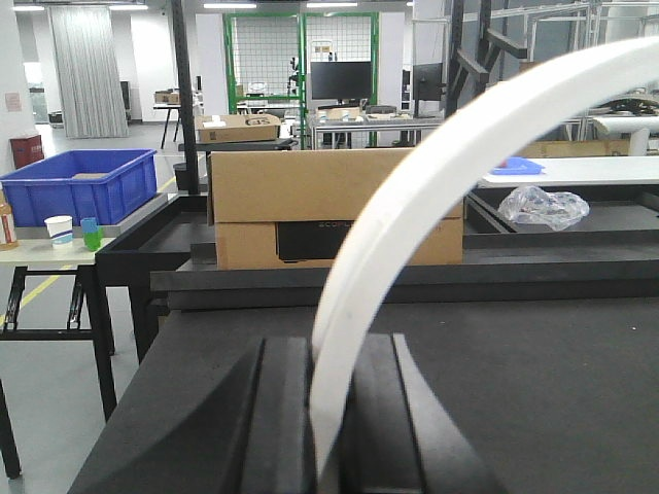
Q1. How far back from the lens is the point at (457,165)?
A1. Approx. 7.8 centimetres

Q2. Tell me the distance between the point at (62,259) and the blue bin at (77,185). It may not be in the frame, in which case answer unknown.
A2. Approx. 24.5 centimetres

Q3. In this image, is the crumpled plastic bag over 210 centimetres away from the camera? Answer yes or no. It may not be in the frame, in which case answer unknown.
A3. No

